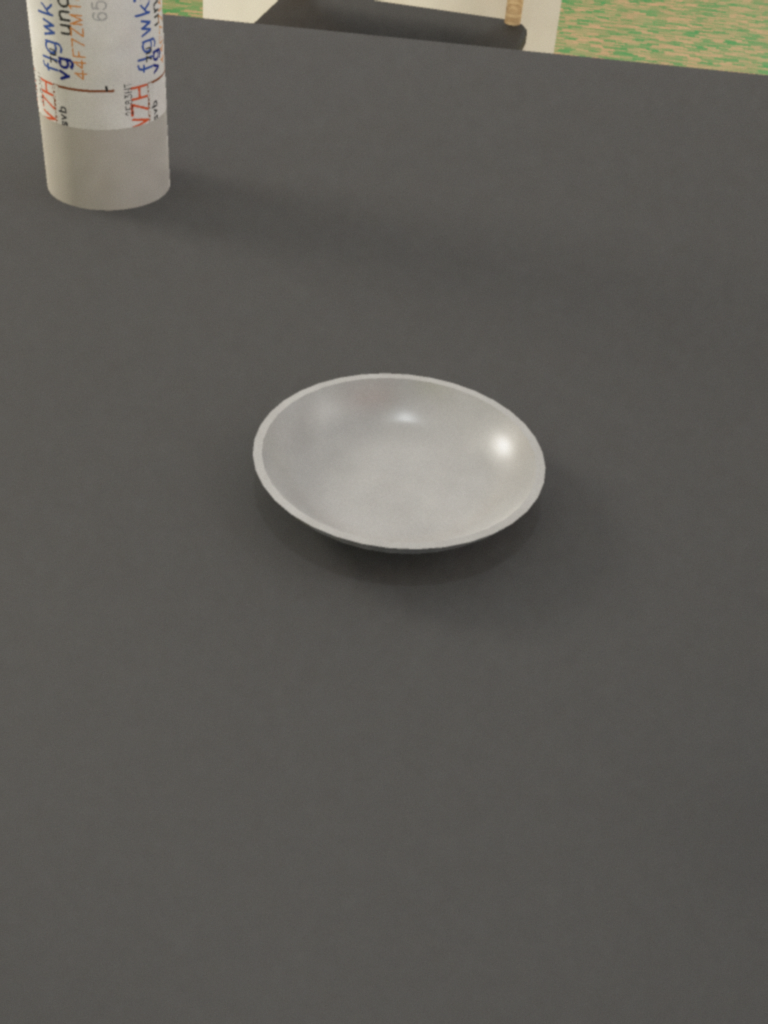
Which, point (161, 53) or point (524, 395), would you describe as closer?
point (524, 395)

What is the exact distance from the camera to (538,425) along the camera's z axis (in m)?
0.477

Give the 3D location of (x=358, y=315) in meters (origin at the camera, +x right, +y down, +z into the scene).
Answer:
(-0.011, -0.085, 0.533)

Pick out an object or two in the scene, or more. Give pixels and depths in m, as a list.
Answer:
- bowl (398, 462): 0.446 m

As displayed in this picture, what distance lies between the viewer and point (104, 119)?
0.566m

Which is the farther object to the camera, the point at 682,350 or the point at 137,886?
the point at 682,350

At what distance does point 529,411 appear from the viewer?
48.4cm

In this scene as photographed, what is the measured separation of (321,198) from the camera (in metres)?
0.620

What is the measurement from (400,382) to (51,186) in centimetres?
24.4

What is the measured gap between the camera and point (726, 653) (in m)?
0.386

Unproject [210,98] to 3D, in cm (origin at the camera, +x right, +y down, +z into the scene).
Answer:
(-10.0, -23.9, 71.3)

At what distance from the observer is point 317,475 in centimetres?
43.6

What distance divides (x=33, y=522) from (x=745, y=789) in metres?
0.241

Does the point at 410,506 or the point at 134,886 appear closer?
the point at 134,886

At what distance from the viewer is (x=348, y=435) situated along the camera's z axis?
1.492ft

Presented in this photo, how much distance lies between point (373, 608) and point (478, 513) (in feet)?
0.189

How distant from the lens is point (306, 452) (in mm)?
442
